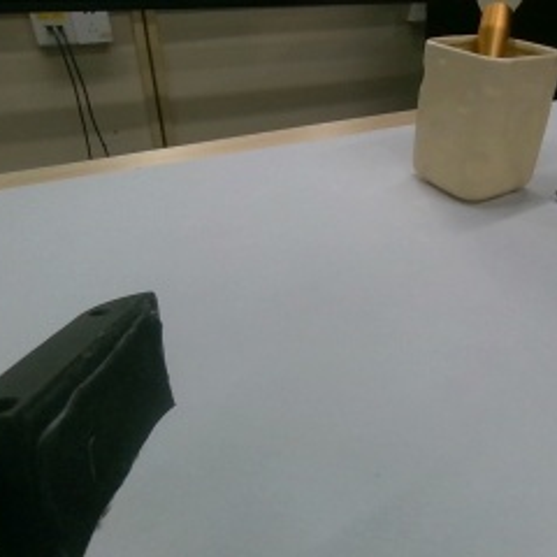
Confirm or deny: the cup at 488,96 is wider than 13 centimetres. No
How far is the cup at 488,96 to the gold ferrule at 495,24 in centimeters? My estimate is 7.9 centimetres.
